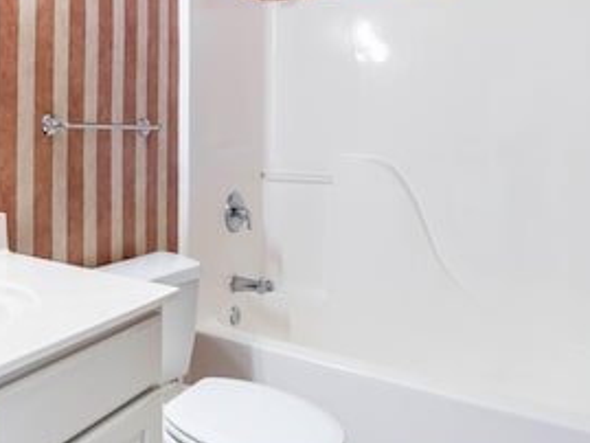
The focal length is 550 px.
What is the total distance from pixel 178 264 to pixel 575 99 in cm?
143

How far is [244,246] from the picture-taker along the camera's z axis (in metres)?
2.27

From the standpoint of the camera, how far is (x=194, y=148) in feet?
6.22

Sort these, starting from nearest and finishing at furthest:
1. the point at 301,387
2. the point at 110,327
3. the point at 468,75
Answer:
the point at 110,327, the point at 301,387, the point at 468,75

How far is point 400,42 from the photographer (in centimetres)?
220

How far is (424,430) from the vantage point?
5.74 ft

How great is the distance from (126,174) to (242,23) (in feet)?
2.92

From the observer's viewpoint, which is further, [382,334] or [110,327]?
[382,334]

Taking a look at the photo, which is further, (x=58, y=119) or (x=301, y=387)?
(x=301, y=387)

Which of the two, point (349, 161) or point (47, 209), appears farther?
point (349, 161)

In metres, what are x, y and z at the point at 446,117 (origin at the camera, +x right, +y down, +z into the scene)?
(0.52, -0.40, 2.20)

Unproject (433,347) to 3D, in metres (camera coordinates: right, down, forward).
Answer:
(0.44, 0.42, 2.27)

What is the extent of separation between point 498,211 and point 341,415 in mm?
926

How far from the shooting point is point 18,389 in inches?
27.2

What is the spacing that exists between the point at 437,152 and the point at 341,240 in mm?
492

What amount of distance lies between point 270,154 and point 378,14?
0.71m

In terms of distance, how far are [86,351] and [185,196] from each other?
3.64 feet

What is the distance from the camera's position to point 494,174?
219 centimetres

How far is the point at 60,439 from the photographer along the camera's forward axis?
0.78 meters

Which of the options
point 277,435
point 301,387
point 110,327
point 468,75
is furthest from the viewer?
point 468,75

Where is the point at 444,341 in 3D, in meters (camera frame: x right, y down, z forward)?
(0.48, 0.40, 2.27)

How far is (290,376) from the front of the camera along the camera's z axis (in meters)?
1.83

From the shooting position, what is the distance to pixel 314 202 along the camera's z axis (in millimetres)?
2384
